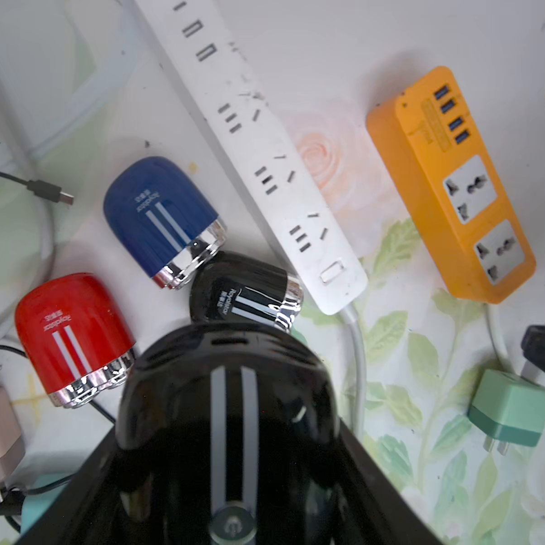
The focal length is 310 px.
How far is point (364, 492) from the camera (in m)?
0.061
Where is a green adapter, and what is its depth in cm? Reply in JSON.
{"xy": [509, 407], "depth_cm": 23.7}
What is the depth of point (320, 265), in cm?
20.2
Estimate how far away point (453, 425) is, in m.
0.260
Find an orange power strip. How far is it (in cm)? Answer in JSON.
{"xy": [425, 135], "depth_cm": 20.3}
